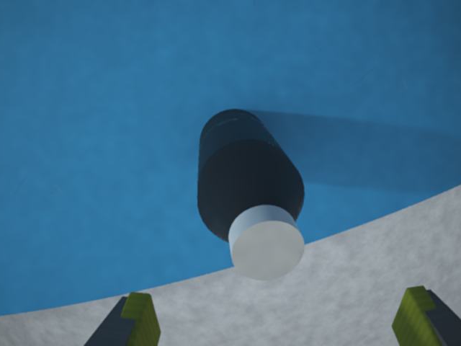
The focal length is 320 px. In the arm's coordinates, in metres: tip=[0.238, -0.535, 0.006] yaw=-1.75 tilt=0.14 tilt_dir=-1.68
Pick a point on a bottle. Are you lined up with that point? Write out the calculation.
Bottle: pixel (250, 194)
Going straight down, the gripper lands at: (263, 255)
Gap right in the image ≈ -0.003 m
Gap up in the image ≈ 0.017 m
Image right, in the arm's axes = (cos(yaw), sin(yaw)) = (cos(-1.75), sin(-1.75)) = (-0.178, -0.984)
Image up, in the arm's axes = (-sin(yaw), cos(yaw)) = (0.984, -0.178)
Move = gap right × image right + gap up × image up = -0.003 × (-0.178, -0.984) + 0.017 × (0.984, -0.178) = (0.017, 0.000) m
Target = tip + move = (0.238, -0.535) + (0.017, 0.000) = (0.255, -0.535) m
Distance to move = √(0.017² + 0.000²) = 0.017 m
Lined up (within 0.02 m)? 0.017 < 0.02, so yes
